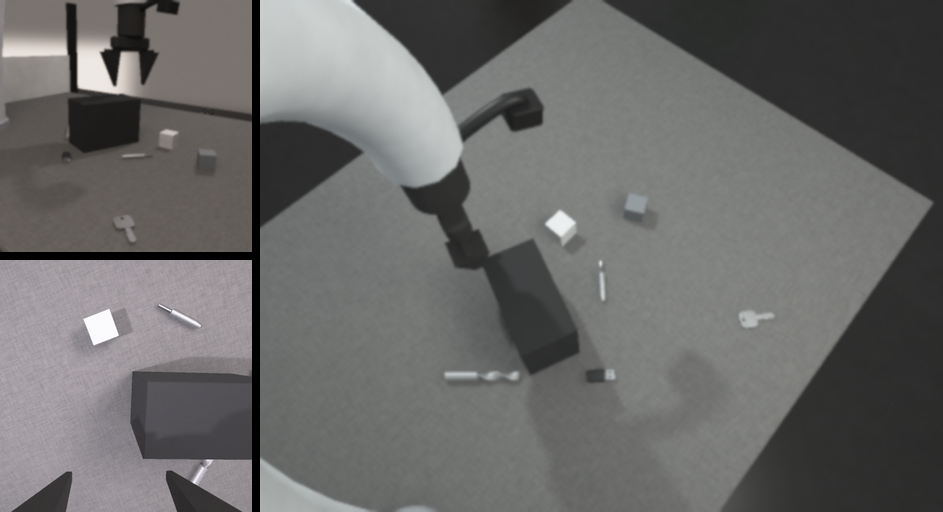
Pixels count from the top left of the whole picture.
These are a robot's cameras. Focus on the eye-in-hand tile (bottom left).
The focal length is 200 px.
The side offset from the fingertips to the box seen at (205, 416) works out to 7.4 centimetres right.
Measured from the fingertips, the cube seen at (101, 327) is 14.8 centimetres away.
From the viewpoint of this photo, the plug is 24.1 centimetres away.
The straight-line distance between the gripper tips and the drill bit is 16.6 centimetres.
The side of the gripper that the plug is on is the right.
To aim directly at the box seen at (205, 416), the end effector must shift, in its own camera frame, up.
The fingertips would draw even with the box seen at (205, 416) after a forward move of 1.6 centimetres.
